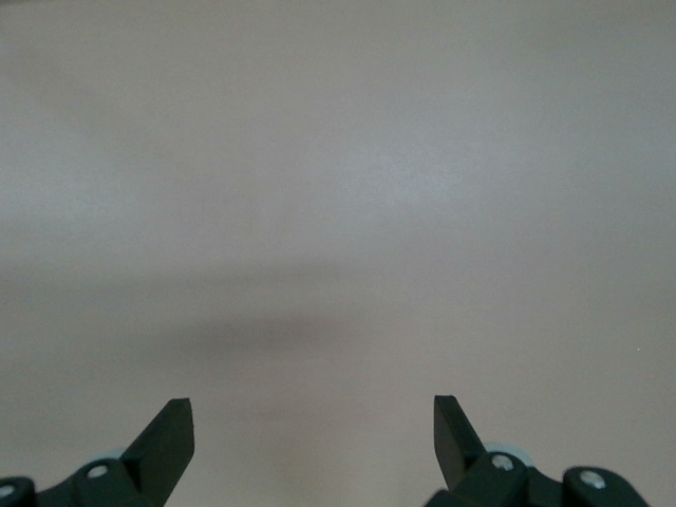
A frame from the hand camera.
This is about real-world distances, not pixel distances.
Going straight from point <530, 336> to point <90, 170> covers 726 millimetres.
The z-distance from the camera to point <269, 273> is 631 millimetres.
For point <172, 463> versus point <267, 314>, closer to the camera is point <172, 463>.
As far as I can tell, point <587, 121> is 595 millimetres from the camera.
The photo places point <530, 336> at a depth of 630 millimetres.
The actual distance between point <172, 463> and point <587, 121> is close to 677 millimetres.
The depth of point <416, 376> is 642 millimetres.
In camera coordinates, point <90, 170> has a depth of 622 millimetres.
